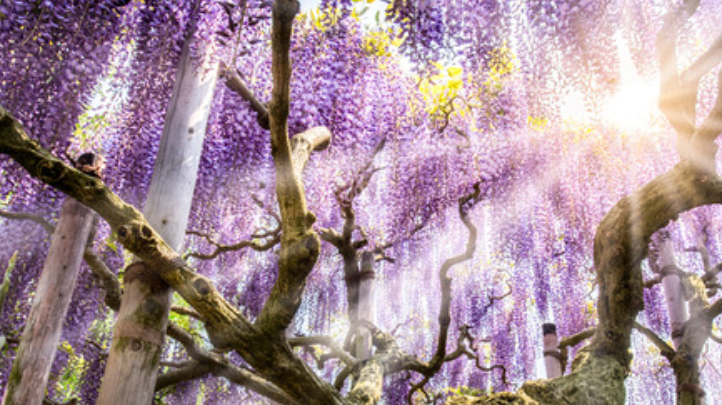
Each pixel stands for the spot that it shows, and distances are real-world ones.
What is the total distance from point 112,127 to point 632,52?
13.7 ft

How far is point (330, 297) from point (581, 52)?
14.0ft

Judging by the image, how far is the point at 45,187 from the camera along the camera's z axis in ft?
14.0

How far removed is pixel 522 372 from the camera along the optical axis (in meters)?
6.78

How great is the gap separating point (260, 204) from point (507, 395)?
355 centimetres

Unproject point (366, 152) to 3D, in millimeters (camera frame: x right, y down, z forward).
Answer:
(63, -473, 5473)

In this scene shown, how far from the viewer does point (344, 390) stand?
7.36 m

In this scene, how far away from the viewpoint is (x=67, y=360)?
6.29 m

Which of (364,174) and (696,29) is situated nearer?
(696,29)

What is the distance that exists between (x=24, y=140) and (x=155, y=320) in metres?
0.98

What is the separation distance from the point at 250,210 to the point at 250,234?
30cm

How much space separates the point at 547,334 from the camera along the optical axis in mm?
5000

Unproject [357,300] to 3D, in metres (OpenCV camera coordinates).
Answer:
(-0.02, 0.95, 5.27)

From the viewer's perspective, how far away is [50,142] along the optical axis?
3.33 m

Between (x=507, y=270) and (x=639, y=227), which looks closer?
(x=639, y=227)

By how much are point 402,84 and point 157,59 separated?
9.18 ft

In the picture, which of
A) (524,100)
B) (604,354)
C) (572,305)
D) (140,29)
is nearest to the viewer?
(604,354)

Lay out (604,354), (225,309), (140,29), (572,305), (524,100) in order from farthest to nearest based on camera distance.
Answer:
(572,305) → (524,100) → (140,29) → (604,354) → (225,309)

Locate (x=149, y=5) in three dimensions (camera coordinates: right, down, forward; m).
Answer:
(-1.32, -1.22, 3.66)

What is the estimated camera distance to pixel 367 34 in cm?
551

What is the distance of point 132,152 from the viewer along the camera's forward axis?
15.2ft

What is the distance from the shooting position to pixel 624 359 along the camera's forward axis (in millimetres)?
2837

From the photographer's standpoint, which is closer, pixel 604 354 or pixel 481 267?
pixel 604 354
